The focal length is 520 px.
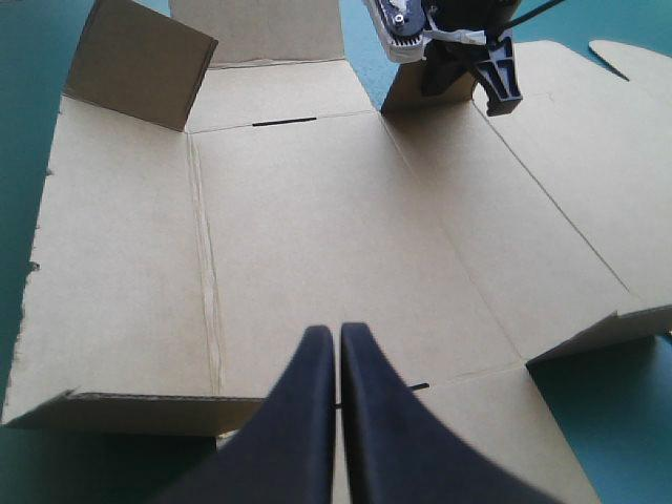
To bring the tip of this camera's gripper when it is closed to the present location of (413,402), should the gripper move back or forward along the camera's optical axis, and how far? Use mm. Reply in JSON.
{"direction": "back", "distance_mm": 37}

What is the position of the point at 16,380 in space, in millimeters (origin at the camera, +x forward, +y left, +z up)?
(232, 140, -69)

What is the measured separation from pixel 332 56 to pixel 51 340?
42.4cm

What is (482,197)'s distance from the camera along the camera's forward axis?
16.45 inches

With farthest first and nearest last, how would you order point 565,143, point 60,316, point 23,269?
point 565,143, point 23,269, point 60,316

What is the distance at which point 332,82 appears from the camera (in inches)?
21.14

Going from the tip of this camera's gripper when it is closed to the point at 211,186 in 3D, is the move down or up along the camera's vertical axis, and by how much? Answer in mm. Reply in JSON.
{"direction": "up", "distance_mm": 64}

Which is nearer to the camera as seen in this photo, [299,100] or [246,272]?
[246,272]

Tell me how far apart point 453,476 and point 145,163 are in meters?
0.400

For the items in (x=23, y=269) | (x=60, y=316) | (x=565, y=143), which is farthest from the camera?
(x=565, y=143)

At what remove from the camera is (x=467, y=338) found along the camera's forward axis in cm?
32.5

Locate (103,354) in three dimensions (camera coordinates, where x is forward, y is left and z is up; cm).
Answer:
(26.7, 11.6, -6.5)

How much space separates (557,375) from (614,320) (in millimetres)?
61

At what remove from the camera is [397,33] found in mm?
398

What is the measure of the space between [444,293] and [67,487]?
9.44 inches

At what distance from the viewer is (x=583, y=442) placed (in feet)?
0.927

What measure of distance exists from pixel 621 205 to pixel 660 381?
0.514 ft

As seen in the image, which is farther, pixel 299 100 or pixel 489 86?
pixel 299 100

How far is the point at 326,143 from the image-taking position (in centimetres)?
46.4

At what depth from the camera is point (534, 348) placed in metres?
0.322

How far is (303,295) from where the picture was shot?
13.53 inches

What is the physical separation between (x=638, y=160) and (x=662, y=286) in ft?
0.478

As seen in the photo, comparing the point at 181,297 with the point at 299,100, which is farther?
the point at 299,100

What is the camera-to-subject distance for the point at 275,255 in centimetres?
36.8

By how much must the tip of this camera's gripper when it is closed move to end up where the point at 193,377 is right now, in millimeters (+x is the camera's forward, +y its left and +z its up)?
(177, 80, -55)

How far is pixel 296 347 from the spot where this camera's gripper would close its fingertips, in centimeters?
20.3

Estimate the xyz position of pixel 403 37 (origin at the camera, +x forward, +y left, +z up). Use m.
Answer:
(0.400, -0.055, 0.145)
